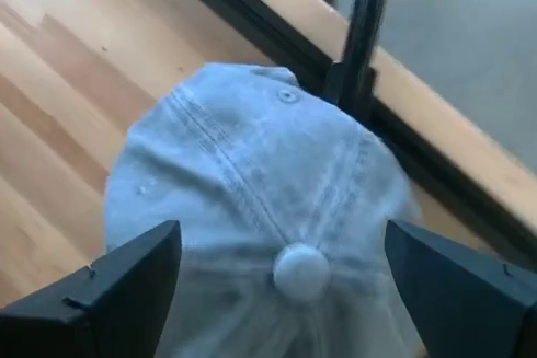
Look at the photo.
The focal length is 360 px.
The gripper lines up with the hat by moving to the left.
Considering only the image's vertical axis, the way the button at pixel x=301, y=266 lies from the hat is down.
